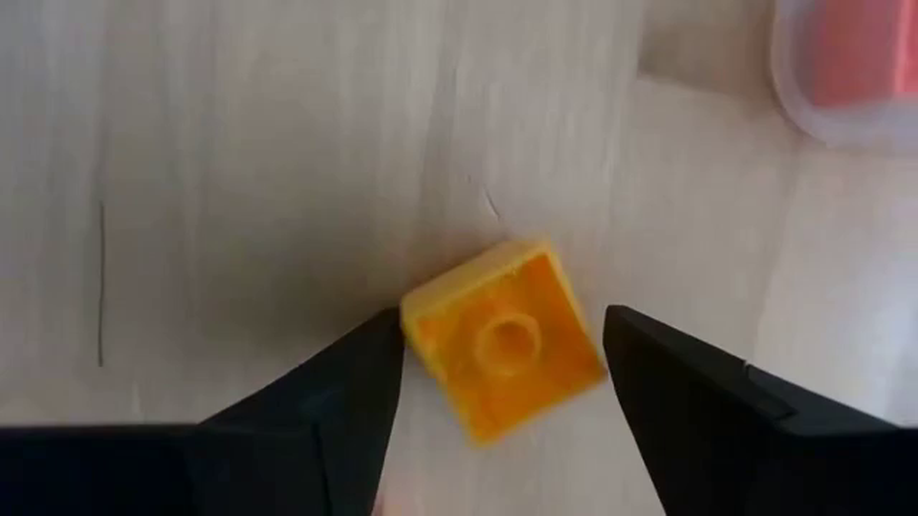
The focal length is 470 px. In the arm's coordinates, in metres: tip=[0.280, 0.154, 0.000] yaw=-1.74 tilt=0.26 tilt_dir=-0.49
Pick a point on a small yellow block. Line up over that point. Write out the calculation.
Small yellow block: pixel (501, 340)
Spot straight below the gripper: (504, 337)
Error right in the image ≈ -0.002 m
Error up in the image ≈ 0.003 m
Image right, in the arm's axes = (cos(yaw), sin(yaw)) = (cos(-1.74), sin(-1.74)) = (-0.168, -0.986)
Image up, in the arm's axes = (-sin(yaw), cos(yaw)) = (0.986, -0.168)
Move = error right * image right + error up * image up = -0.002 * (-0.168, -0.986) + 0.003 * (0.986, -0.168) = (0.003, 0.001) m
New position = tip + move = (0.280, 0.154) + (0.003, 0.001) = (0.283, 0.155) m
Distance to move = sqrt(0.003^2 + 0.001^2) = 0.003 m
Lined up before moving (within 0.02 m)? 0.003 < 0.02, so yes
